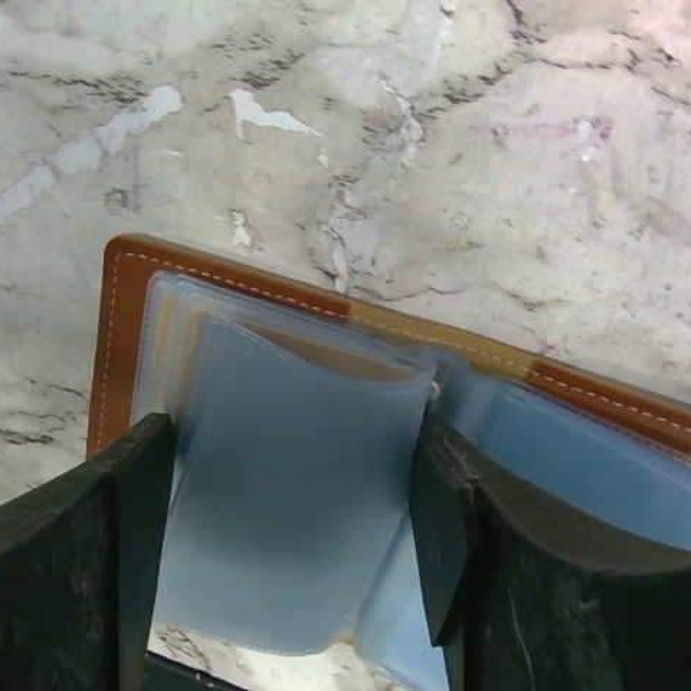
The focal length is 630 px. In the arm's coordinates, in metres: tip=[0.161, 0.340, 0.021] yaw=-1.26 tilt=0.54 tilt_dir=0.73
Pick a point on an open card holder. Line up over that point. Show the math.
Open card holder: at (121, 310)
Spot straight below the gripper: (292, 426)
Offset right in the picture ≈ -0.046 m
Offset up in the picture ≈ 0.023 m
Picture right, in the arm's axes = (cos(yaw), sin(yaw)) = (cos(-1.26), sin(-1.26)) = (0.306, -0.952)
Picture up, in the arm's axes = (-sin(yaw), cos(yaw)) = (0.952, 0.306)
Move = offset right · picture right + offset up · picture up = -0.046 · (0.306, -0.952) + 0.023 · (0.952, 0.306) = (0.008, 0.051) m
Goal = tip + move = (0.161, 0.340) + (0.008, 0.051) = (0.169, 0.391) m
Distance to move = √(0.008² + 0.051²) = 0.052 m
Lined up already (within 0.02 m)? 0.052 ≥ 0.02, so no
